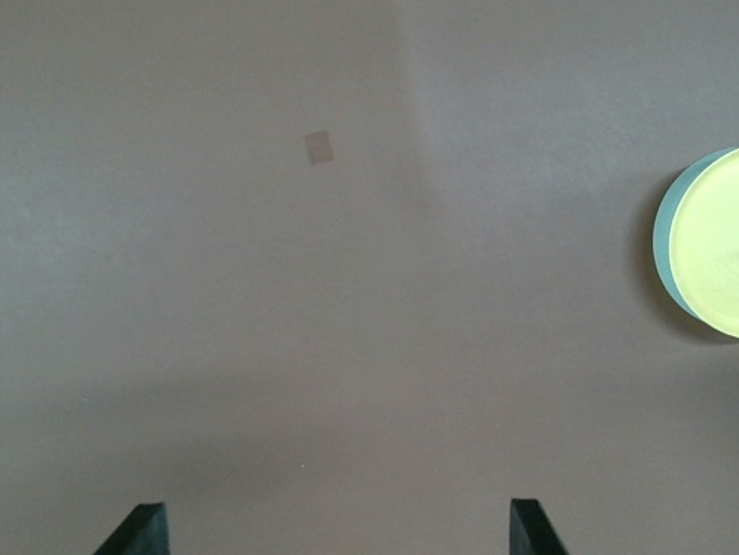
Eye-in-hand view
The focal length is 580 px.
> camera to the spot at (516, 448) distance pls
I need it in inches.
About 22.7 inches.
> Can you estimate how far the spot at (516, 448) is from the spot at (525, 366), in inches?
It comes to 3.3 inches.
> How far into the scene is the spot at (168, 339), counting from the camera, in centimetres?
The depth is 57.2 centimetres.
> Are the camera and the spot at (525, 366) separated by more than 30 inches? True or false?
false
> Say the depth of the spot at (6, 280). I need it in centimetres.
Close to 56.9 centimetres.
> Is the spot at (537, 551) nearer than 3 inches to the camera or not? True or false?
false
